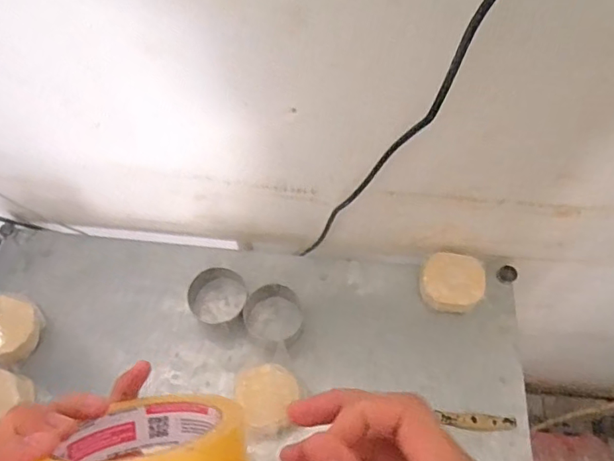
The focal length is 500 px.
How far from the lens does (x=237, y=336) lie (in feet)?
2.349

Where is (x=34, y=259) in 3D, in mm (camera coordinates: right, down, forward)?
(-426, 46, 774)

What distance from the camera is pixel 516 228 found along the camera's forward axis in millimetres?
660

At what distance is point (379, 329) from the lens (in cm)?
71.9

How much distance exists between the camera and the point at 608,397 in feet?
3.893

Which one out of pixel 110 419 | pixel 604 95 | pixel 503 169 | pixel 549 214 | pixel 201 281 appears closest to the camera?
pixel 110 419

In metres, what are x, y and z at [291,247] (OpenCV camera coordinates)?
(-0.025, 0.027, 0.801)

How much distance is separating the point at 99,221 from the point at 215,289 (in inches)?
9.16

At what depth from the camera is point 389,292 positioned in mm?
731

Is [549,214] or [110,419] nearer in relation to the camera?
[110,419]

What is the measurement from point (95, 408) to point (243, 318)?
18.52 inches

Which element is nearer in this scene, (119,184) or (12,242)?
(119,184)

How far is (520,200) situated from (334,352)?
0.324 meters

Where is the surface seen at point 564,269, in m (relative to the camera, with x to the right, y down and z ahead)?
(0.381, 0.057, 0.746)

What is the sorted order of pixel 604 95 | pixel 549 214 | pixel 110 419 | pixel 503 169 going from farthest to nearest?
pixel 549 214
pixel 503 169
pixel 604 95
pixel 110 419

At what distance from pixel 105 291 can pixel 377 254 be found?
1.366 ft

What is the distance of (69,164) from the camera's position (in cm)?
66.9

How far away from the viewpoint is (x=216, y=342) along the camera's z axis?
70.8cm

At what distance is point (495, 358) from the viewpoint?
67.3 centimetres

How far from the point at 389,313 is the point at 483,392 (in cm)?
15.9

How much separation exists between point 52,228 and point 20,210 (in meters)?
0.056

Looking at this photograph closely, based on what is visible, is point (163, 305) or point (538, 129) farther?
point (163, 305)

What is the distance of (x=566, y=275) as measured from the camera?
763mm
